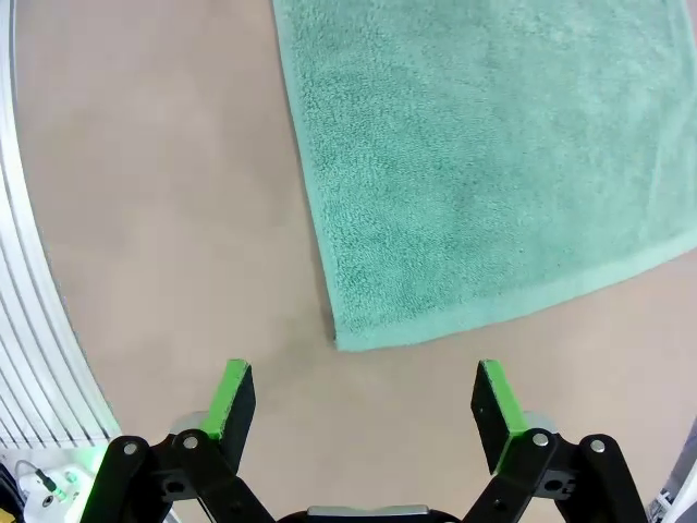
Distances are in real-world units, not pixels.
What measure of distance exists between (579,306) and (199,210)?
24.7cm

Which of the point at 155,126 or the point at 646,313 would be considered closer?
the point at 155,126

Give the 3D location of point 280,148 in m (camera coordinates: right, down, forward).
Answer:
(-0.034, -0.060, 0.184)

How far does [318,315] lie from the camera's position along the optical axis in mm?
212

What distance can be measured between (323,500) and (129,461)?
0.217 meters

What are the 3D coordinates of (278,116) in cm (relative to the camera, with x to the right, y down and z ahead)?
(-3.5, -7.5, 17.9)

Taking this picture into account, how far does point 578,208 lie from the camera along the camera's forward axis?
0.713 feet

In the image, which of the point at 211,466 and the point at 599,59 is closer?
the point at 211,466

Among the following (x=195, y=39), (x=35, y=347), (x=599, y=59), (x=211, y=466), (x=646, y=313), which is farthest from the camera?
(x=35, y=347)

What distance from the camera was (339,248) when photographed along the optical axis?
203 mm

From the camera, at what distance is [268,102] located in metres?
0.176

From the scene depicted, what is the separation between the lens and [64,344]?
33.3 centimetres

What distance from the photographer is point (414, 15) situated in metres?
0.171

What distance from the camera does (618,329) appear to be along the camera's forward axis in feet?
0.834

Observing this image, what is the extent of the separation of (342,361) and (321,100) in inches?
5.58

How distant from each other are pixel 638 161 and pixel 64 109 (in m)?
0.358

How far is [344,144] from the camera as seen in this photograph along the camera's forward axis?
18.7 centimetres

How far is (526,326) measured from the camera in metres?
0.236

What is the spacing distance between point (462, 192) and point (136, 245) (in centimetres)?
17.6

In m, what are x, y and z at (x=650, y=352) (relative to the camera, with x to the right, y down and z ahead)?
(0.267, 0.072, 0.272)

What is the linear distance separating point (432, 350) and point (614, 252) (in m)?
0.148

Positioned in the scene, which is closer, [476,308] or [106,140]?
[106,140]

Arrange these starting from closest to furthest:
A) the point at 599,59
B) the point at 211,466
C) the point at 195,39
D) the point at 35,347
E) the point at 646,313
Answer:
the point at 211,466 < the point at 195,39 < the point at 599,59 < the point at 646,313 < the point at 35,347
